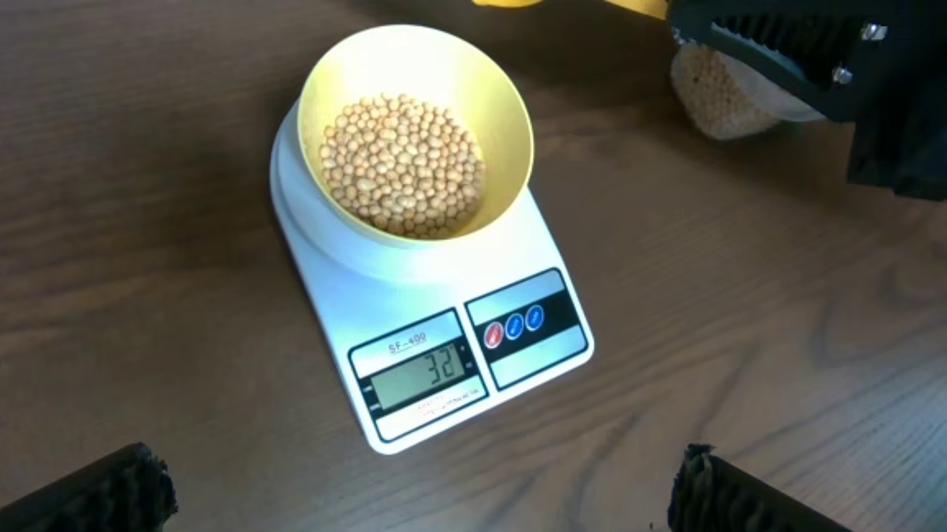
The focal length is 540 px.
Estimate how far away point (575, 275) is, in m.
0.36
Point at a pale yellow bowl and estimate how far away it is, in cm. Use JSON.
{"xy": [401, 58], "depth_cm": 28.3}
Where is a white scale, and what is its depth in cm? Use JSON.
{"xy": [452, 321], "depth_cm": 30.6}
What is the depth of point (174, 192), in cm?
30.9
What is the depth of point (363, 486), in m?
0.29
